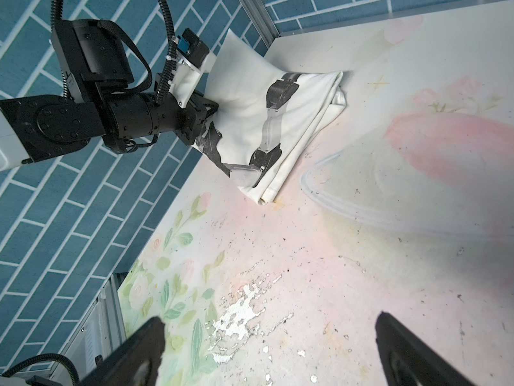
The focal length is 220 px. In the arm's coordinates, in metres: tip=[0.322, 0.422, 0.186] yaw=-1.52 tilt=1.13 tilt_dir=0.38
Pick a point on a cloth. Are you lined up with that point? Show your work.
Cloth: at (277, 106)
Where the gripper would land, going straight down: (362, 335)
Offset right in the picture ≈ -0.062 m
Offset up in the picture ≈ 0.341 m
Picture right, in the arm's axes = (cos(yaw), sin(yaw)) = (cos(-1.52), sin(-1.52)) = (0.051, -0.999)
Picture up, in the arm's axes = (-sin(yaw), cos(yaw)) = (0.999, 0.051)
Move = offset right × picture right + offset up × picture up = -0.062 × (0.051, -0.999) + 0.341 × (0.999, 0.051) = (0.337, 0.079) m
Target = tip + move = (0.322, 0.422) + (0.337, 0.079) = (0.659, 0.501) m
Distance to move = √(0.337² + 0.079²) = 0.346 m
Lined up (within 0.02 m)? 0.346 ≥ 0.02, so no
